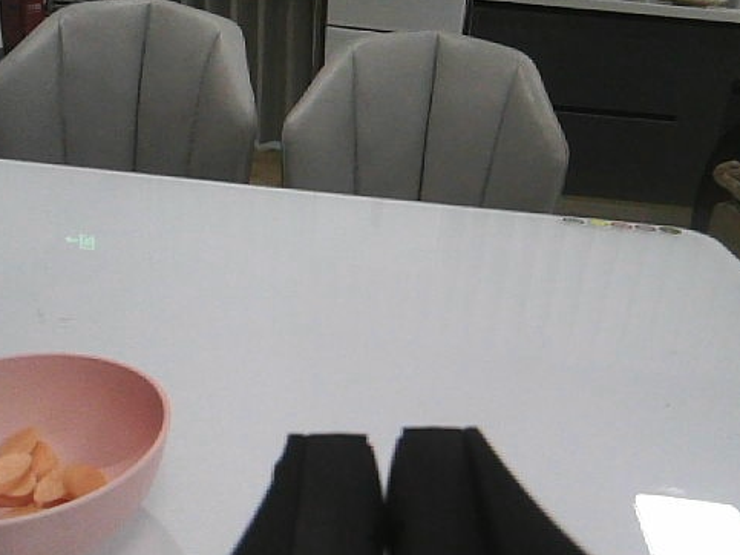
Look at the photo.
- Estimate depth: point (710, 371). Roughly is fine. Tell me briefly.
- Close to 57cm.
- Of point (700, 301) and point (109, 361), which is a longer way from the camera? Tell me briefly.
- Point (700, 301), I'd say.
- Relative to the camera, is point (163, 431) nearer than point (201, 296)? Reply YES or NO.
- YES
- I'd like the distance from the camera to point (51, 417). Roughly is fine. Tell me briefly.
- 40cm.
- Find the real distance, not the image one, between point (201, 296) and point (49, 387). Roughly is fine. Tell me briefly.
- Somewhere around 23cm.
